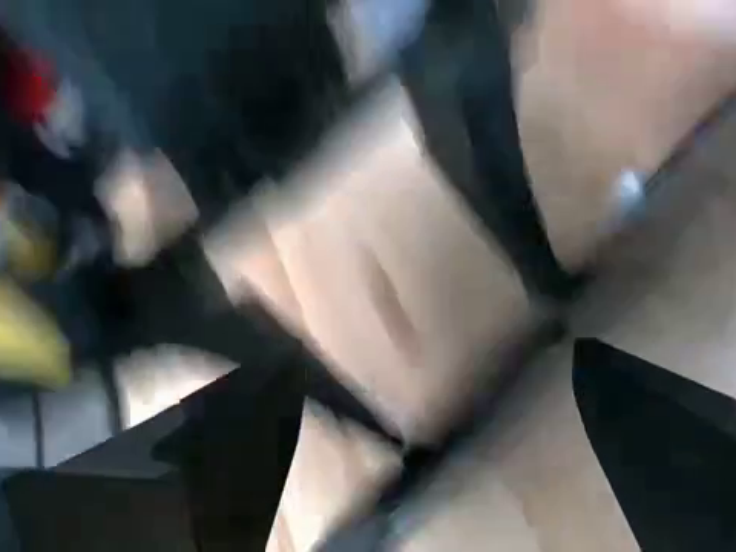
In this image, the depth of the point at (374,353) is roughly 7.5 inches.
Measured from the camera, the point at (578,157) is 6.3 inches away.
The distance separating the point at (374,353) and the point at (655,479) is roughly 4.8 inches.
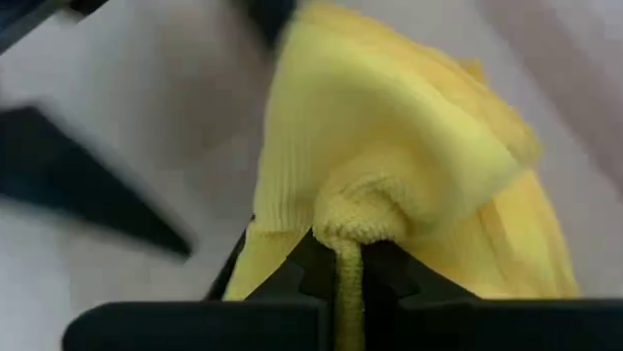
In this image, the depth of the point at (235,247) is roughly 4.9 inches.
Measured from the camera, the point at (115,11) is 5.8 inches away.
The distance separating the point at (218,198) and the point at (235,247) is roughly 0.8 inches.
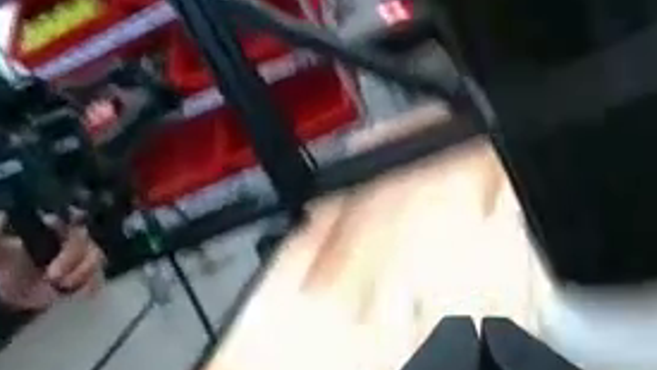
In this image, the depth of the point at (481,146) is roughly 28.4 inches.
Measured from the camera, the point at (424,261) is 22.2 inches away.
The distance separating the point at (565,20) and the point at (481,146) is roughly 24.6 inches.
